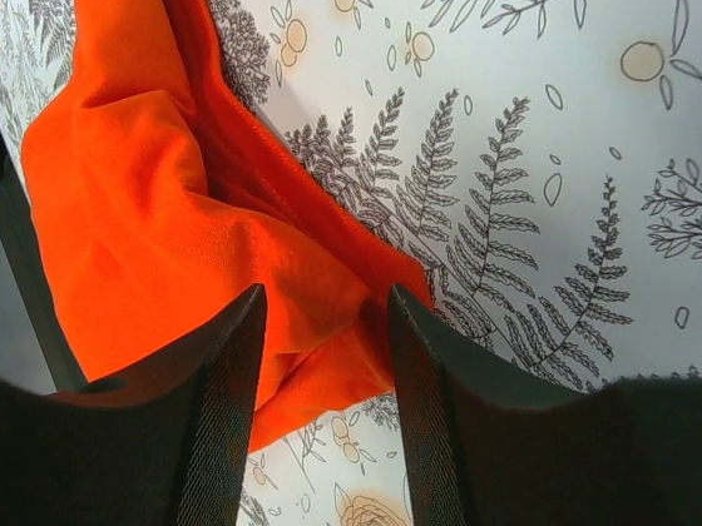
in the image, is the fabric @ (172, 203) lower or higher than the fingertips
higher
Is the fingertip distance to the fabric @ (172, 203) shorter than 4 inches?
yes
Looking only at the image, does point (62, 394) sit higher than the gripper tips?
no
